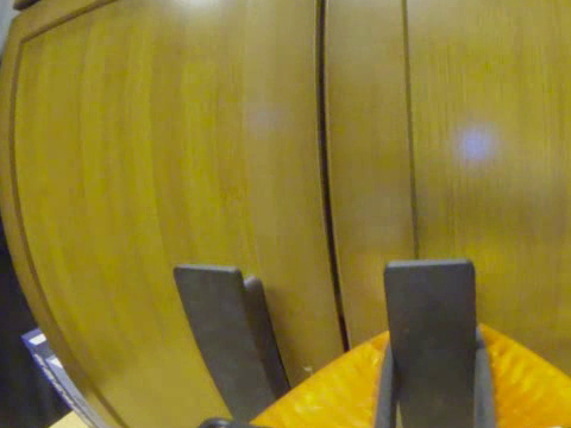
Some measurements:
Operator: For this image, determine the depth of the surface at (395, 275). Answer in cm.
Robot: 11.5 centimetres
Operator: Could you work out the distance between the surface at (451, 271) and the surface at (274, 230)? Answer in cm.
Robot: 8.5 centimetres
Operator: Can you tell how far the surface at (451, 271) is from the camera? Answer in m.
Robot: 0.109 metres
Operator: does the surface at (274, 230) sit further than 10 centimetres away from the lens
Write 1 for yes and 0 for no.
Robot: 1
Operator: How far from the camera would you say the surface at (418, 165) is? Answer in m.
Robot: 0.139 metres
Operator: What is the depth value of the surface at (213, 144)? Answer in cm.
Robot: 17.4 centimetres
